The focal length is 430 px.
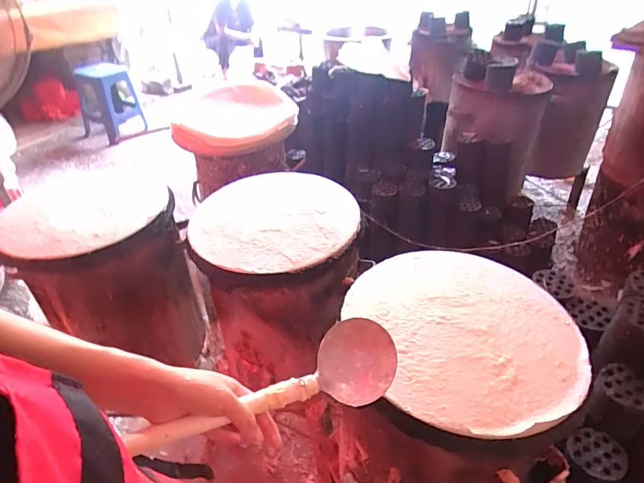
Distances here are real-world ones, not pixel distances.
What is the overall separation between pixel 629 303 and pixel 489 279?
334mm

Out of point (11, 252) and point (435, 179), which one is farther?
point (435, 179)

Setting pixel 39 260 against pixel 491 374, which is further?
pixel 39 260

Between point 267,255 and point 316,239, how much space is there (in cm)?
11.0

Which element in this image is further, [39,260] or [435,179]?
[435,179]

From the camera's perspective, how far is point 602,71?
6.948ft

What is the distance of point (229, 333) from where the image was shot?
104.2cm

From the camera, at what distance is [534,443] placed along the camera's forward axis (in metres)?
0.574

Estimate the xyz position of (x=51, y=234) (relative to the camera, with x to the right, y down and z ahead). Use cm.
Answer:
(-58.8, -1.6, 93.7)

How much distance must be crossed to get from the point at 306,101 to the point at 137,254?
4.043ft

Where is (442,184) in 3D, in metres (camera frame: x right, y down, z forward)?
(0.488, -0.232, 1.753)

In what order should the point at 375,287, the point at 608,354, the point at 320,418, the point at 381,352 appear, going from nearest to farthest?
1. the point at 381,352
2. the point at 375,287
3. the point at 608,354
4. the point at 320,418

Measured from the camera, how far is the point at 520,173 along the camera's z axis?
2261 millimetres

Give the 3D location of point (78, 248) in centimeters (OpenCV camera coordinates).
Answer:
(-50.7, 1.5, 89.7)

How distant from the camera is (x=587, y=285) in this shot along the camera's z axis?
6.862ft

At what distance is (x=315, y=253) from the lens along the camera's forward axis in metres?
0.885

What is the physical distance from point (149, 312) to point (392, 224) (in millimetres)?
1103

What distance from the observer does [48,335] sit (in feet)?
1.260

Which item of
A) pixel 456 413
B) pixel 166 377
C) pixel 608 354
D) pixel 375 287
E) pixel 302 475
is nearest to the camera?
pixel 166 377

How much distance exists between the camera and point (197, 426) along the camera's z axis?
1.357 feet

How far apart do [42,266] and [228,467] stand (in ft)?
2.881

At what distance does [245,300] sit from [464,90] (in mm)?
1581

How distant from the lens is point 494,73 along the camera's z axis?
194.6 centimetres
